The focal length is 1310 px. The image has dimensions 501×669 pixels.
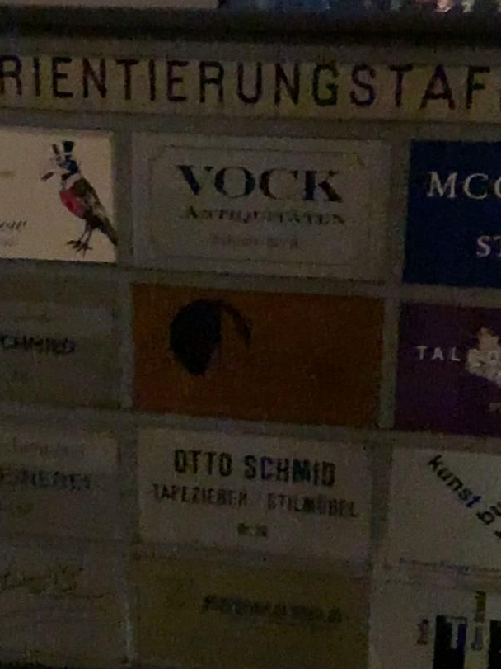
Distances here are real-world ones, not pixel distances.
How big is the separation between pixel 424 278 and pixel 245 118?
0.30 metres

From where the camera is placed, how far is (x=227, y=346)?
1730 millimetres

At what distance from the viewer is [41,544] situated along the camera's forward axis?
1886 mm

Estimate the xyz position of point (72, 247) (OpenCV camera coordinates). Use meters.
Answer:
(-0.24, -0.11, 1.73)

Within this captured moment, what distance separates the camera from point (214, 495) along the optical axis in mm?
1808

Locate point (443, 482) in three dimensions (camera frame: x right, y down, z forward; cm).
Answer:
(25, 20, 174)

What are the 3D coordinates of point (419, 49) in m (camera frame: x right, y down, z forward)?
(0.20, -0.34, 1.57)

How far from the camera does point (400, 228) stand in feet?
5.38

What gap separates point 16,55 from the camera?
166cm

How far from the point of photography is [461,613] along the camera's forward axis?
1796 millimetres

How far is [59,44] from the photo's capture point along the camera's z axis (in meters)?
1.64

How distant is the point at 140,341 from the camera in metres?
1.75

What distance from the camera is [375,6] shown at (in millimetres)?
1654
